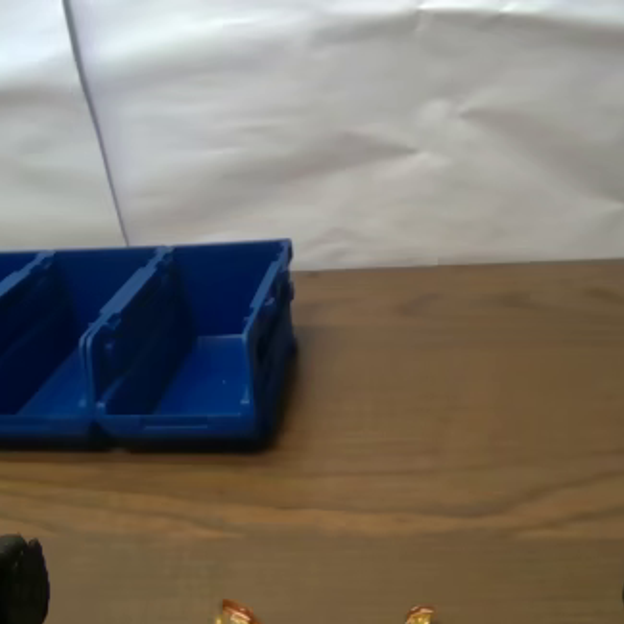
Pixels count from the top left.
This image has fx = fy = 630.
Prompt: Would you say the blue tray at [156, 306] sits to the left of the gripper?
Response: Yes

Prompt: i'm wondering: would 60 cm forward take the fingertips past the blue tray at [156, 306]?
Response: Yes

